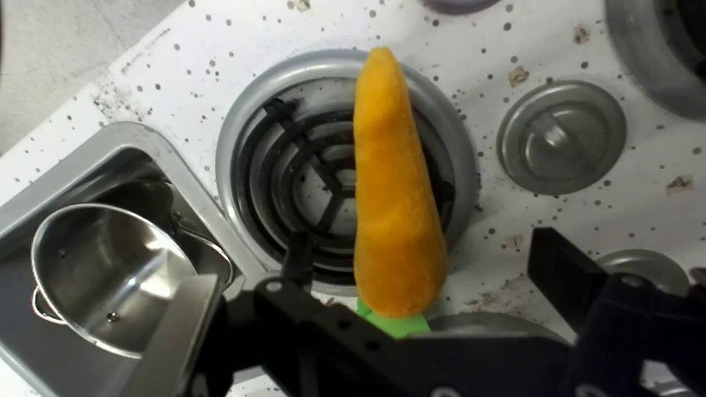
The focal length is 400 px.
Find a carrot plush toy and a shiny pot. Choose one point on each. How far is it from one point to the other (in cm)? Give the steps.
Carrot plush toy: at (394, 193), depth: about 16.9 cm
Shiny pot: at (105, 264), depth: about 34.0 cm
Gap across the image: about 23.2 cm
Depth gap = 34.0 - 16.9 = 17.1 cm
Distance = sqrt(gap across the image^2 + depth gap^2) = sqrt(23.2^2 + 17.1^2) = 28.8 cm
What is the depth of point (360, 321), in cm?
9.4
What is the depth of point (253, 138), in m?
0.201
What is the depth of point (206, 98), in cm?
21.2
